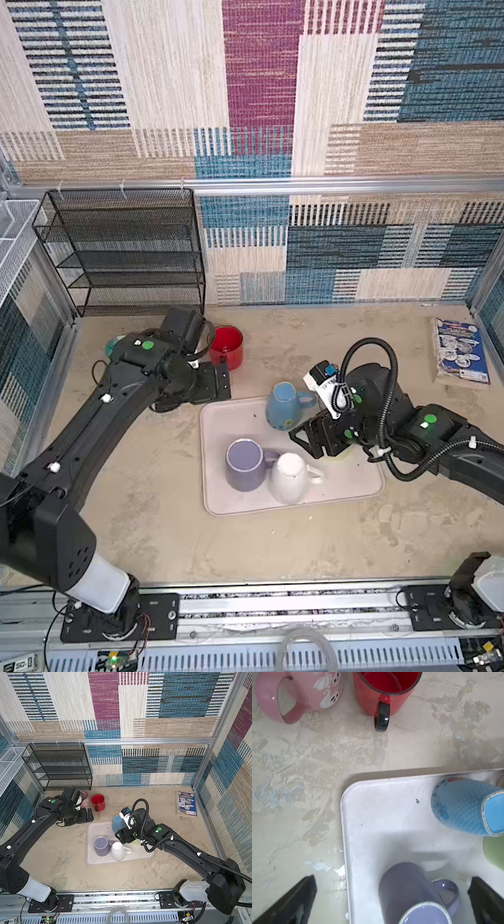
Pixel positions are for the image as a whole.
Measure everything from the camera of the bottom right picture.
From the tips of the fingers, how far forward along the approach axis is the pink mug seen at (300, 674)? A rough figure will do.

approx. 5 inches

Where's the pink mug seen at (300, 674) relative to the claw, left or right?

left

